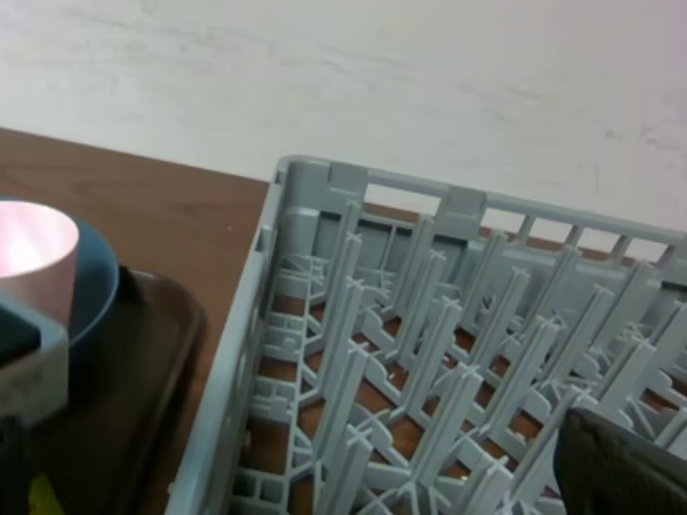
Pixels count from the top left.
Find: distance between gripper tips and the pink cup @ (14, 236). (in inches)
10.3 inches
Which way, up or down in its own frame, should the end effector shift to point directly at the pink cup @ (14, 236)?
down
